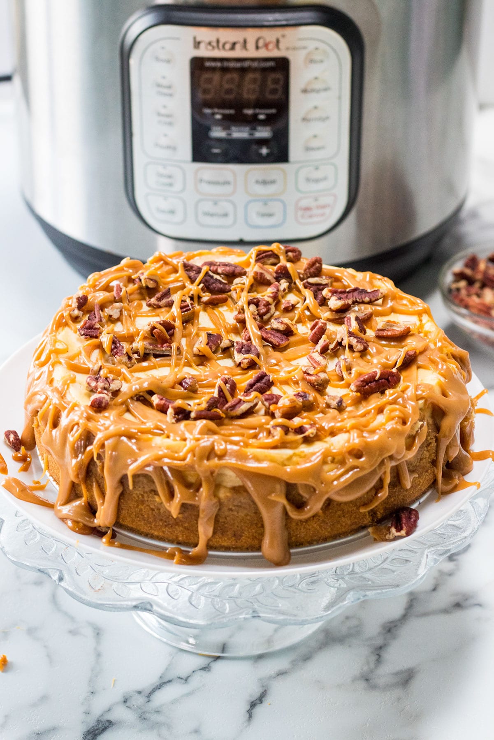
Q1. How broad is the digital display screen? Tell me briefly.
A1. roughly 2.3 in

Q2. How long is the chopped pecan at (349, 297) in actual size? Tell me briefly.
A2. Somewhere around 1.2 in.

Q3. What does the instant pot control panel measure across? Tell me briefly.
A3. Probably around 5.2 in.

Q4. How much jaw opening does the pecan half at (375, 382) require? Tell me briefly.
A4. About 0.4 in across.

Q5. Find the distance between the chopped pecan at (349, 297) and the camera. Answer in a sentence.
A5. I'd say 26.9 in.

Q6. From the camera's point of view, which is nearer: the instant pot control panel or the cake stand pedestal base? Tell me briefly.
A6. The cake stand pedestal base, it seems.

